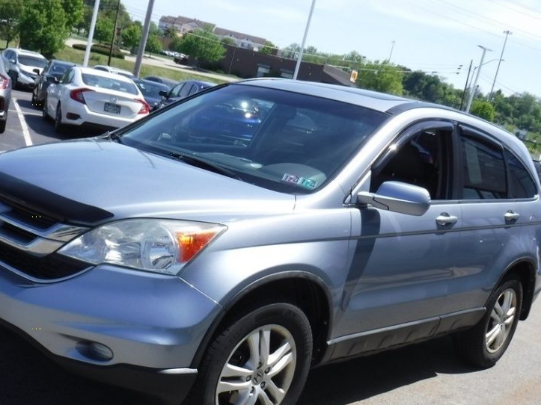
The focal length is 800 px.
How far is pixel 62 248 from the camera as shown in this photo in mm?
3359

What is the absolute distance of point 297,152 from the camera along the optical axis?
4470mm

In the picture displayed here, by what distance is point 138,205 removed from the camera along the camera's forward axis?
3.45m

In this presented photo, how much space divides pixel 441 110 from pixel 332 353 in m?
1.84

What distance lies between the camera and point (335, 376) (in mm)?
5346

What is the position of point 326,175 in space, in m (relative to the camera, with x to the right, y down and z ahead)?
(0.29, -0.14, 4.22)

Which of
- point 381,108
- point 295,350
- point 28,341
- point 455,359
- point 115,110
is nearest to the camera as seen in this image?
point 28,341

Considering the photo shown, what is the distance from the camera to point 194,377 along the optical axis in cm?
335

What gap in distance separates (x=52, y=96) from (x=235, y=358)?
15037 mm

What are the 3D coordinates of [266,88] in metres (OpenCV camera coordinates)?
(-0.02, -0.73, 5.15)

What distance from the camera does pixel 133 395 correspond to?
3.29 m

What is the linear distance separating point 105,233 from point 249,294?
28.0 inches

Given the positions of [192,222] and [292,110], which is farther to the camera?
[292,110]

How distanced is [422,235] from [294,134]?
3.12 feet

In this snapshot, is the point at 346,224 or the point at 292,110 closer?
the point at 346,224

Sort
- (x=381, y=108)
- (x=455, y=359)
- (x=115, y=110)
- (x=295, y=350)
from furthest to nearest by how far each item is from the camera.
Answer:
(x=115, y=110), (x=455, y=359), (x=381, y=108), (x=295, y=350)

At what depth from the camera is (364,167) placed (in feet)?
14.2

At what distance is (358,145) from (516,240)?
2.02m

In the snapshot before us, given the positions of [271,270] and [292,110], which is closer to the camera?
[271,270]

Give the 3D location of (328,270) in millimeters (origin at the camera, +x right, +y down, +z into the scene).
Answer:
(286, 340, 3976)

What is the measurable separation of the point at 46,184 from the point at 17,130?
1286 cm

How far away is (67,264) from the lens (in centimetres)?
334

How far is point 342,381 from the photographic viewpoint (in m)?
5.27
